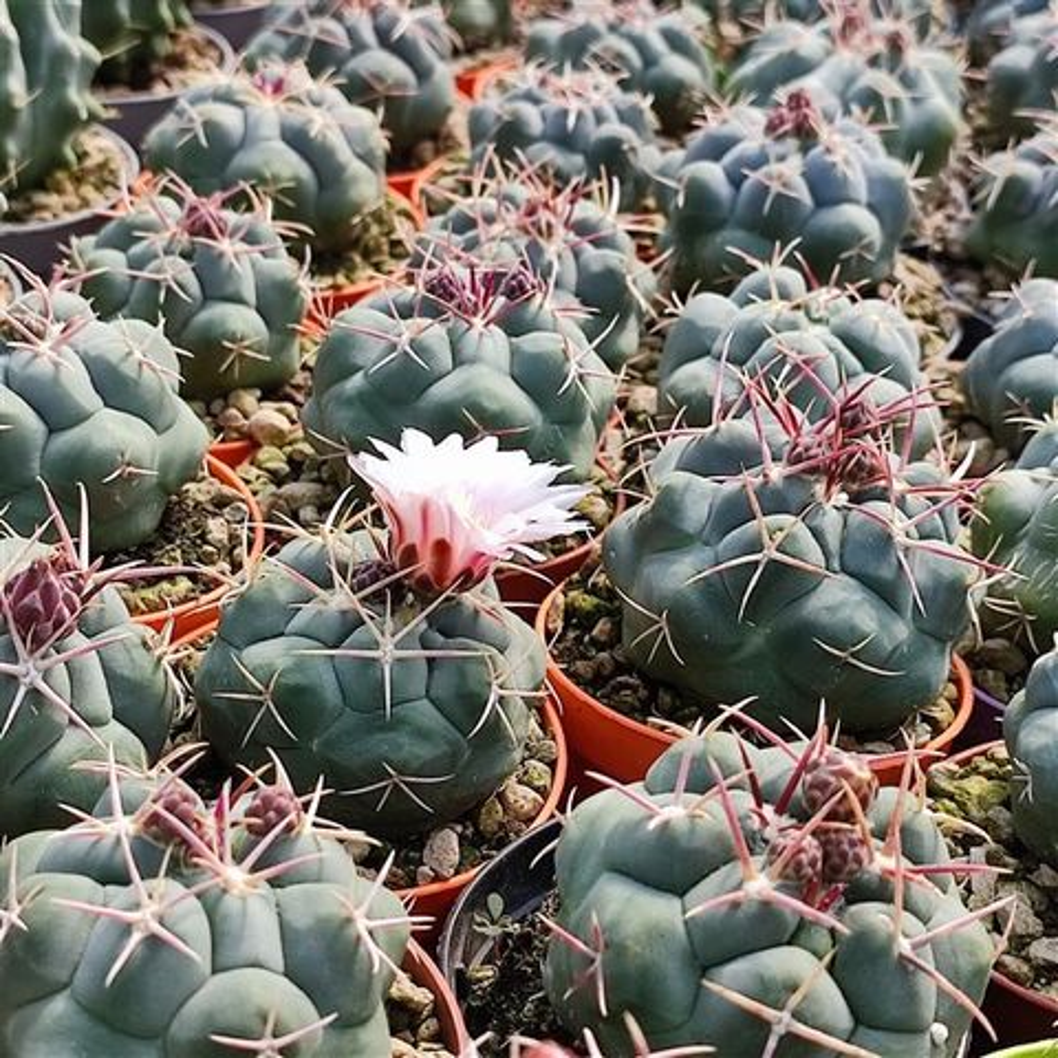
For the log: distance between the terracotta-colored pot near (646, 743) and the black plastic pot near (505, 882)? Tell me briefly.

6.9 cm

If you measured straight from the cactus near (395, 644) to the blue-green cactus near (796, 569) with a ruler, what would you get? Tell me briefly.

Approximately 10.6 cm.

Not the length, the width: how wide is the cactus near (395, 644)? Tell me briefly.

9.2 cm wide.

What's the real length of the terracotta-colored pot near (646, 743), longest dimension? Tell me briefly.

Roughly 10.2 cm at its longest.

